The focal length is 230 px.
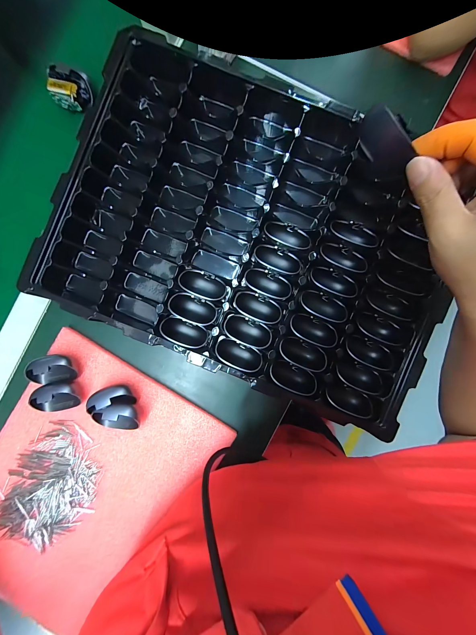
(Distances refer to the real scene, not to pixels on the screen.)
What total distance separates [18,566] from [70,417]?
209 millimetres

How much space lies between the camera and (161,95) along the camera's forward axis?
31.7 cm

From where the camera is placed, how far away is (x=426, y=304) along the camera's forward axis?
0.862ft

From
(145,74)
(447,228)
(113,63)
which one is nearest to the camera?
(447,228)

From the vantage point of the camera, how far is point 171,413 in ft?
0.966

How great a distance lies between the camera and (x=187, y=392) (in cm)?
30.2

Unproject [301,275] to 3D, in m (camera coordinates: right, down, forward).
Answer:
(0.075, -0.049, 0.267)

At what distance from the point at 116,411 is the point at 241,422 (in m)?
0.154

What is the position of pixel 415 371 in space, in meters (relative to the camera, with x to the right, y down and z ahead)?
(0.200, 0.061, 0.257)

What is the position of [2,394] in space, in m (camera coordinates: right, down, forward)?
(-0.321, 0.105, 0.310)

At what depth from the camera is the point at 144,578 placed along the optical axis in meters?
0.196

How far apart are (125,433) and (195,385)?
109 millimetres

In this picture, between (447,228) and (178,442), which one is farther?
(178,442)

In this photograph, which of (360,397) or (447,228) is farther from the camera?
(360,397)

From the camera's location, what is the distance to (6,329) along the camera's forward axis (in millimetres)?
303

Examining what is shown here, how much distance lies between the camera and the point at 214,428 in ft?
0.969

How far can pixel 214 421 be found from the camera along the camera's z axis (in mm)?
296

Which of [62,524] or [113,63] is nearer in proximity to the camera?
[113,63]

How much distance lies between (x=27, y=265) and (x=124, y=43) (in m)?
0.277

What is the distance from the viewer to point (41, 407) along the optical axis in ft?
0.914

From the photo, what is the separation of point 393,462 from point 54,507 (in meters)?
0.402

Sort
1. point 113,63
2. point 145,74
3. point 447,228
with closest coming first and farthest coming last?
1. point 447,228
2. point 113,63
3. point 145,74

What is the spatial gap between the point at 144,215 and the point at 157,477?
1.105ft
